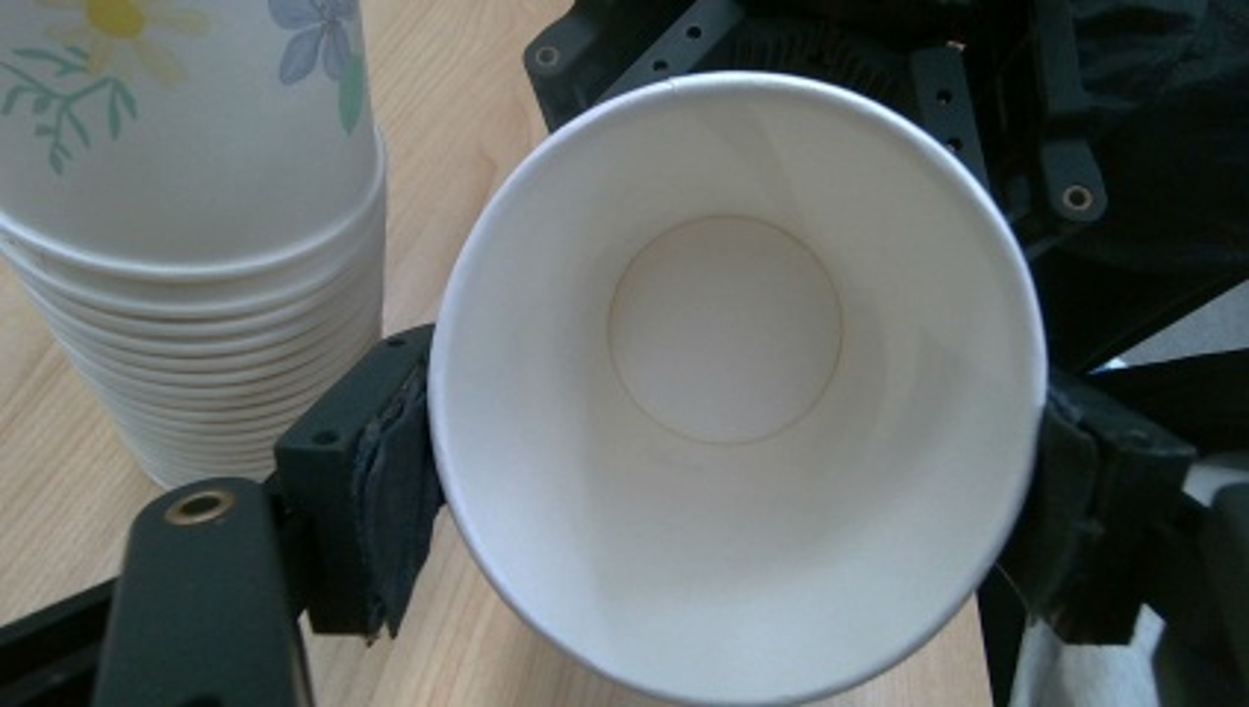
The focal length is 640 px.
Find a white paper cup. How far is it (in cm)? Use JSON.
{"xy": [740, 360], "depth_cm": 12.5}
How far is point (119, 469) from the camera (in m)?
0.185
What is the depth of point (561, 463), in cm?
9.6
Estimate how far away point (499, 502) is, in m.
0.083
